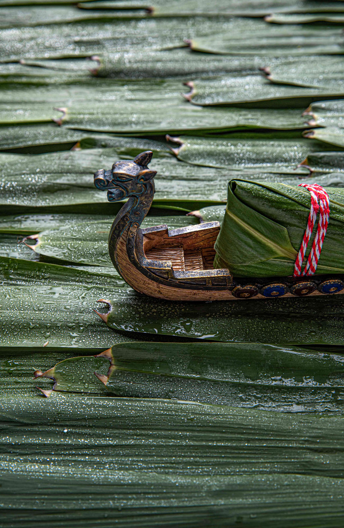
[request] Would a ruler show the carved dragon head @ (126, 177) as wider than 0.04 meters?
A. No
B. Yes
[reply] A.
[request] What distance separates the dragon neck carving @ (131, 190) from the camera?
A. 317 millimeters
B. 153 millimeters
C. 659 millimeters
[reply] A.
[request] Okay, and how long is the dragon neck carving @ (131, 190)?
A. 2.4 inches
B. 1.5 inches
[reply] A.
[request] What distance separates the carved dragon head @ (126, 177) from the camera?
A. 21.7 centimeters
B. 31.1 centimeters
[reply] B.
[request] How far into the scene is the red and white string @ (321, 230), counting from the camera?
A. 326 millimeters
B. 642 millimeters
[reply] A.
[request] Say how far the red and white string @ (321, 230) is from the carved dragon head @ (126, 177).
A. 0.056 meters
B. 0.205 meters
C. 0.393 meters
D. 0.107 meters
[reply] D.
